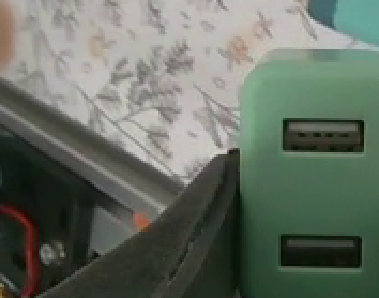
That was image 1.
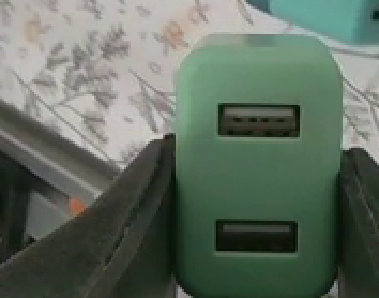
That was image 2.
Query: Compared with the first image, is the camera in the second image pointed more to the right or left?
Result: right
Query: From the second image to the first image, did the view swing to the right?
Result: no
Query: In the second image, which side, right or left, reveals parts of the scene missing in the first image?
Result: right
